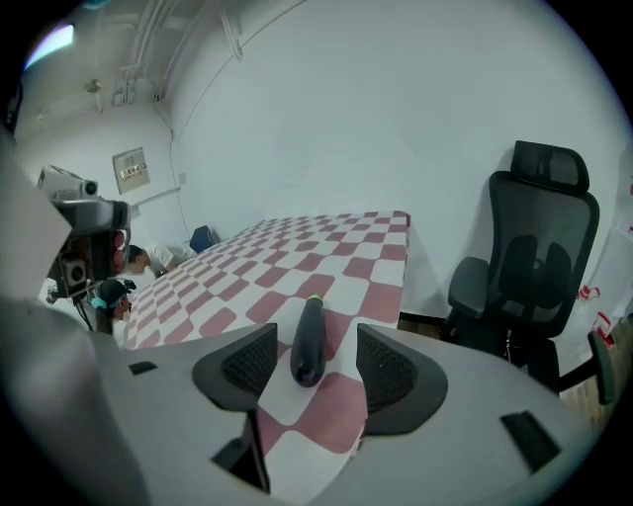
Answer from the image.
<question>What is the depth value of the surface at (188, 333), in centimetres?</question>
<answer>24.1</answer>
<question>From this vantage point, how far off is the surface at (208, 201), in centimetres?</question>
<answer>152.0</answer>
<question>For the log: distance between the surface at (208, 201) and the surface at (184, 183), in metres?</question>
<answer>0.844</answer>
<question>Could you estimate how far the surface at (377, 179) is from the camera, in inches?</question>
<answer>24.7</answer>
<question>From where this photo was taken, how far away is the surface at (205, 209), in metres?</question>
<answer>1.640</answer>
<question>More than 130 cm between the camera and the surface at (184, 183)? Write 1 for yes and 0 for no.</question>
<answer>1</answer>
